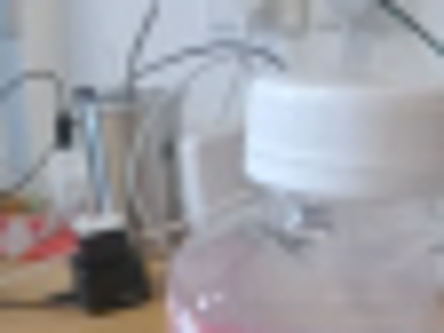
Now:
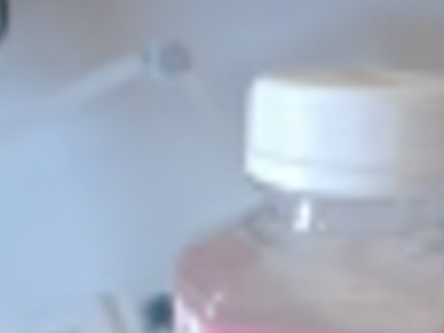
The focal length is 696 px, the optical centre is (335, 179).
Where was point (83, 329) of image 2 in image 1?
out of view
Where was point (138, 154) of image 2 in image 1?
out of view
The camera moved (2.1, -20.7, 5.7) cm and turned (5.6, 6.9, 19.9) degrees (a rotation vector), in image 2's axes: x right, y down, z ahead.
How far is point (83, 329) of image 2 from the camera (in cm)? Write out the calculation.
In image 1: out of view, so can't triangulate
Depth by eye: about 50.2 cm
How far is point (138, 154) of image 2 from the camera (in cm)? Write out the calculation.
In image 1: out of view, so can't triangulate
Depth by eye: about 47.5 cm
